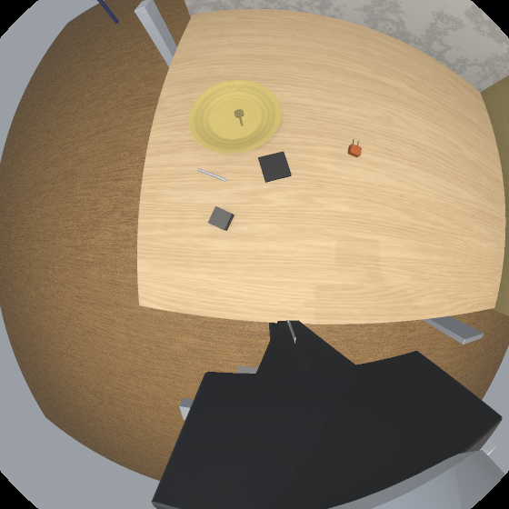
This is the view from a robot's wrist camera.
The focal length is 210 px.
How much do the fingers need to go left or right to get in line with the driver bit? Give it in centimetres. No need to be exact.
Approximately 12cm to the left.
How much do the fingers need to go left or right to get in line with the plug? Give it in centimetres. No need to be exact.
Approximately 19cm to the right.
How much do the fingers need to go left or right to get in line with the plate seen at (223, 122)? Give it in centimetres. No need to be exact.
Approximately 10cm to the left.
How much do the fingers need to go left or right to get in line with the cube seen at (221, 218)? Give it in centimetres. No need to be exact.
Approximately 10cm to the left.
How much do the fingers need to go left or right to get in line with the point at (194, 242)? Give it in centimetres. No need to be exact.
Approximately 16cm to the left.
